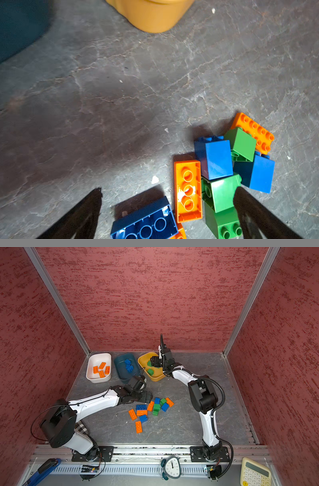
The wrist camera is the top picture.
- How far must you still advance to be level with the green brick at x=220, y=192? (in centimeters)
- approx. 3.9 centimeters
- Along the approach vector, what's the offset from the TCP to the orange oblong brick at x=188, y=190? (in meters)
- approx. 0.052 meters
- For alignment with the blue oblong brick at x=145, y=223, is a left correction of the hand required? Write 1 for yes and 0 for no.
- 1
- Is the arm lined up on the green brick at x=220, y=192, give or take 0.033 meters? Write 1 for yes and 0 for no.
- 0
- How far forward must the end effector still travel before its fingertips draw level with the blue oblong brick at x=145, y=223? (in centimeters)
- approx. 2.0 centimeters
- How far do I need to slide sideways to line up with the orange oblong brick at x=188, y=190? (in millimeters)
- 27 millimeters right
